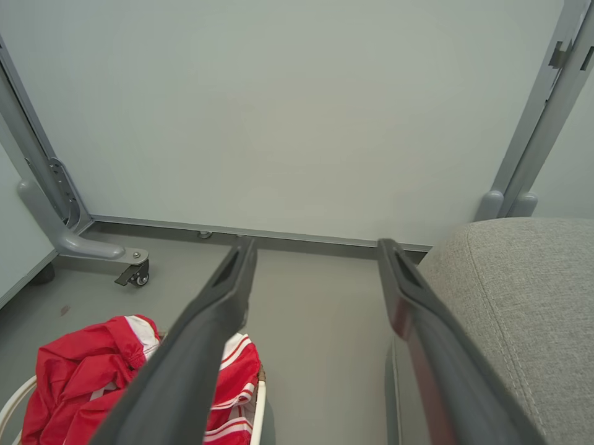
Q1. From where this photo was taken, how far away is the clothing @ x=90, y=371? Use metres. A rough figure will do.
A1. 0.38

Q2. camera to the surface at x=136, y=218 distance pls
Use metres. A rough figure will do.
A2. 0.77

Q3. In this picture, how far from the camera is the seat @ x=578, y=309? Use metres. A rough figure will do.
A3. 0.23

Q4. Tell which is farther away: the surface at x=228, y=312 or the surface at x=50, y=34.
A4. surface at x=50, y=34

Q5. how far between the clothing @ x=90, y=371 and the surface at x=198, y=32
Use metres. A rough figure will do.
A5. 0.52

